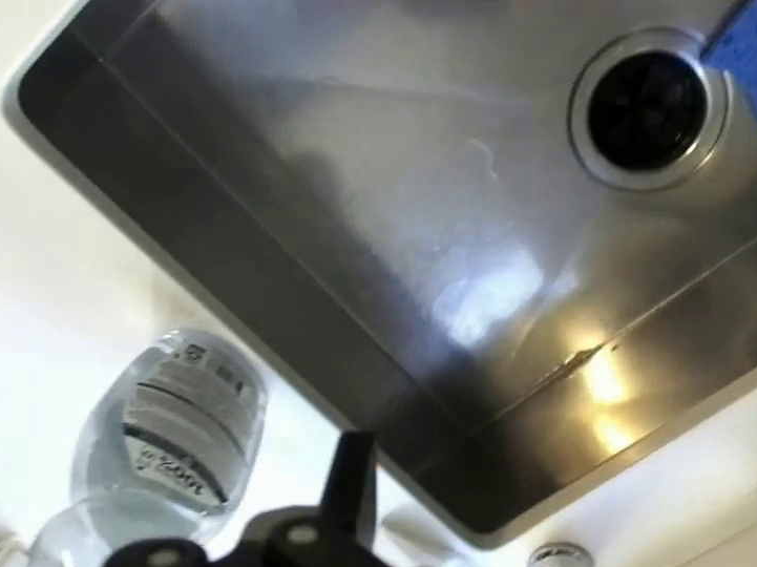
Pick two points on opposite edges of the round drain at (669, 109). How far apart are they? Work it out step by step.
True span ≈ 11.4 cm
Endpoints: (571, 109), (727, 109)
Span in the image = 727 - 571 = 156 px
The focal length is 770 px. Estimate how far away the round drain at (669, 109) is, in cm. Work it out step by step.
Depth = focal length * true span / span in the image = 770 * 11.4 / 156 = 56.3 cm
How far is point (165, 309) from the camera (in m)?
0.46
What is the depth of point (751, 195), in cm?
59.8
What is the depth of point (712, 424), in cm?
50.1
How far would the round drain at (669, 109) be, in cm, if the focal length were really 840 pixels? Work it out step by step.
Depth = focal length * true span / span in the image = 840 * 11.4 / 156 = 61.4 cm
